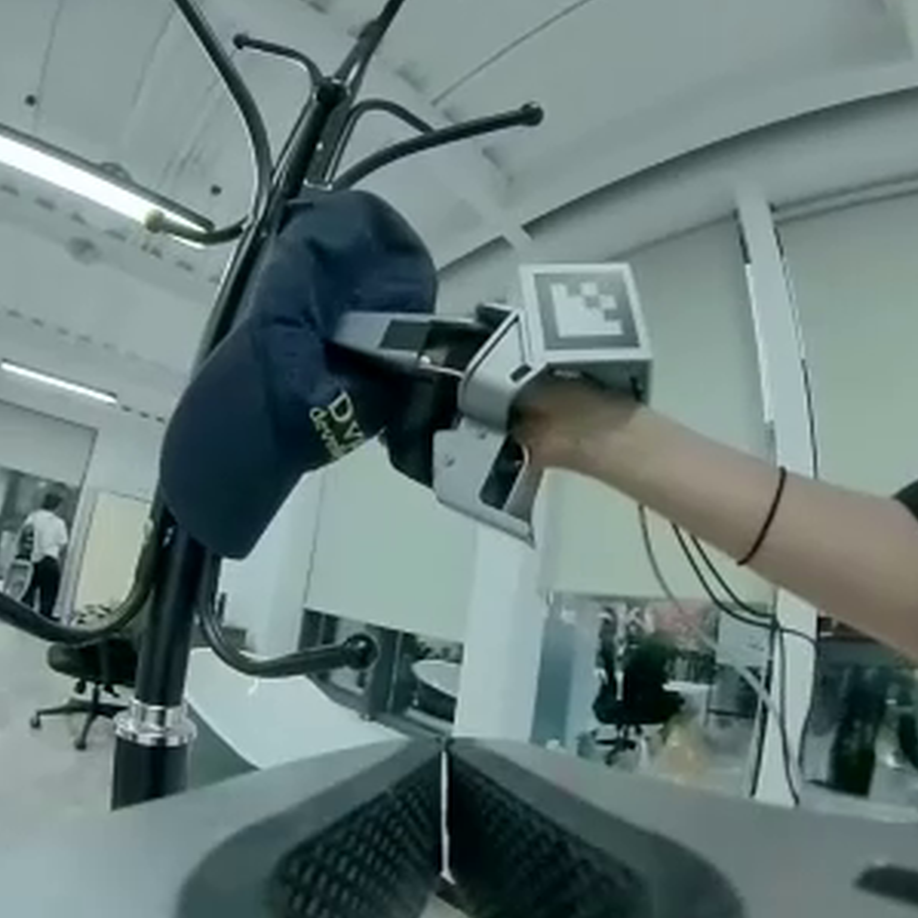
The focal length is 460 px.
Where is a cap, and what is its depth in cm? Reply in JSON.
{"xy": [271, 406], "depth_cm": 25.7}
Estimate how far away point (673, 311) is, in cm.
158.7
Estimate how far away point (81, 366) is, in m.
3.74
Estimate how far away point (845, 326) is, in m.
1.17
